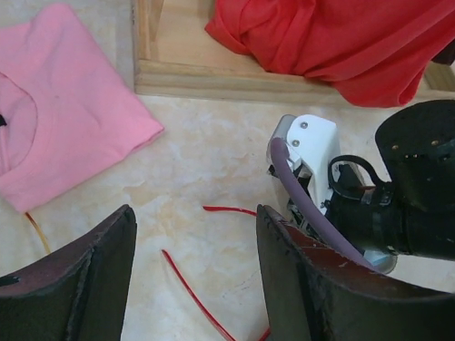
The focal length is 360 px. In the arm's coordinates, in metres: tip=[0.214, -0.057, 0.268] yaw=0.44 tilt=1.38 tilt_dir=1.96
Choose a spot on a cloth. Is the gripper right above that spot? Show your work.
Cloth: at (37, 77)
Going straight down, the gripper lands at: (134, 303)
Gap right in the picture ~ -0.143 m
Gap up in the picture ~ 0.248 m
Picture right, in the arm's axes = (cos(yaw), sin(yaw)) = (cos(0.44), sin(0.44)) = (0.905, 0.426)
Picture up, in the arm's axes = (-sin(yaw), cos(yaw)) = (-0.426, 0.905)
Move = gap right * picture right + gap up * picture up = -0.143 * (0.905, 0.426) + 0.248 * (-0.426, 0.905) = (-0.235, 0.164) m
Target = tip + move = (0.214, -0.057) + (-0.235, 0.164) = (-0.021, 0.107) m
Distance to move = sqrt((-0.235)**2 + 0.164**2) = 0.287 m
Lined up (within 0.02 m)? 0.287 >= 0.02, so no
